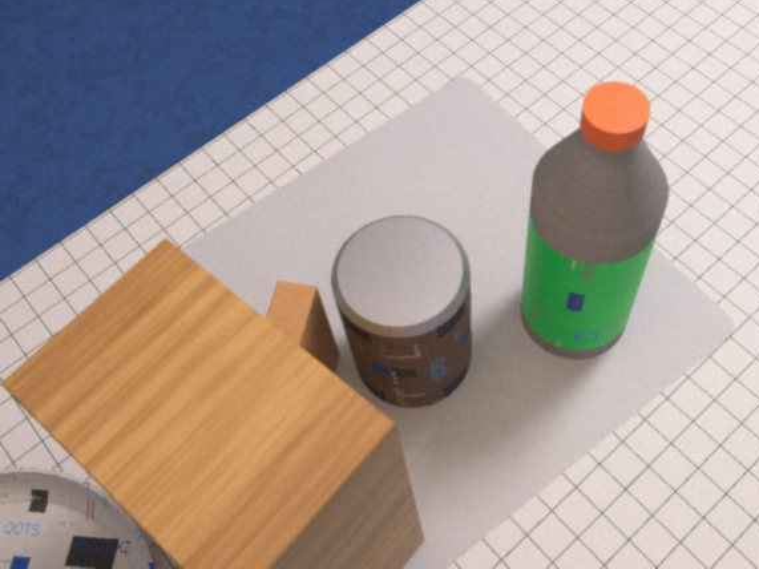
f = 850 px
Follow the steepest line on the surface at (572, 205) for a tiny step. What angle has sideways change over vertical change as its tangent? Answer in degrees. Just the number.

28

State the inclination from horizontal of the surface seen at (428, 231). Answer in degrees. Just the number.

2

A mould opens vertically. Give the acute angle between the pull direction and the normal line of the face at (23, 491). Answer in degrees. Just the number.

36

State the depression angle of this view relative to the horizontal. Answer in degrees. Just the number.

61

